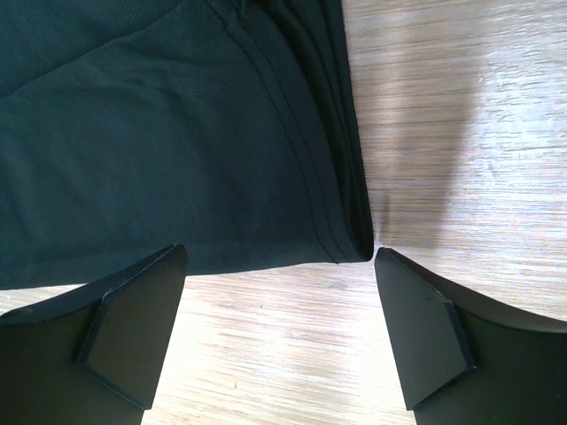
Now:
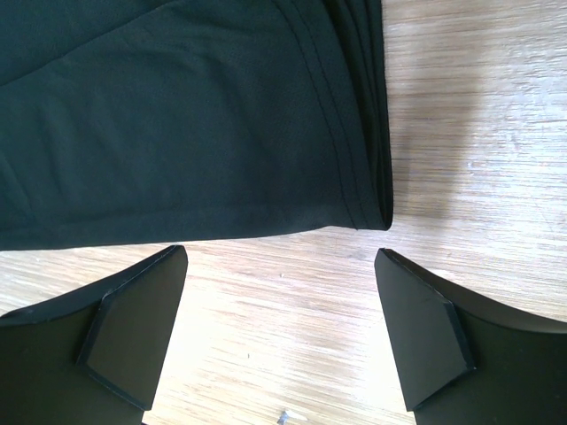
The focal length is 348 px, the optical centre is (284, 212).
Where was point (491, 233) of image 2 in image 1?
[473, 260]
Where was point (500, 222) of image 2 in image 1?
[481, 250]
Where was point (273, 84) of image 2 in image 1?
[238, 117]
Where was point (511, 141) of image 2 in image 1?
[488, 169]
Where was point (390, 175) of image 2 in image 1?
[367, 206]
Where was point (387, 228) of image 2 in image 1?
[368, 260]
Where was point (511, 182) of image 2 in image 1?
[490, 210]
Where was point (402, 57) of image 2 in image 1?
[371, 86]
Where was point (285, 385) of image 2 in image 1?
[276, 413]
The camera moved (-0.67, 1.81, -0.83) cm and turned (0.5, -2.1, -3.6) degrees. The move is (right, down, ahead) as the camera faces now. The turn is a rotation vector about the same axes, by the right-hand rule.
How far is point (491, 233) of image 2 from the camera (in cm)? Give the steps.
Match in image 1: (473, 260)
Lens distortion: small
Without the rotation = (473, 260) rotated by (-0.5, 2.1, 3.6) degrees = (487, 277)
Shift in y = 277 - 233 = 44 px
Pixels from centre = 277 - 212 = 65 px
Depth = (focal length × move down - pixels from centre × move ahead) / shift = (348 × 1.81 - 65 × (-0.83)) / 44 = (629.88 - (-53.95)) / 44 = 683.83 / 44 = 15.5 cm
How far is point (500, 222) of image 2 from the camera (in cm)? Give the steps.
Match in image 1: (481, 250)
Lens distortion: small
Without the rotation = (481, 250) rotated by (-0.5, 2.1, 3.6) degrees = (495, 267)
Shift in y = 267 - 222 = 45 px
Pixels from centre = 267 - 212 = 55 px
Depth = (focal length × move down - pixels from centre × move ahead) / shift = (348 × 1.81 - 55 × (-0.83)) / 45 = (629.88 - (-45.65)) / 45 = 675.53 / 45 = 15.0 cm
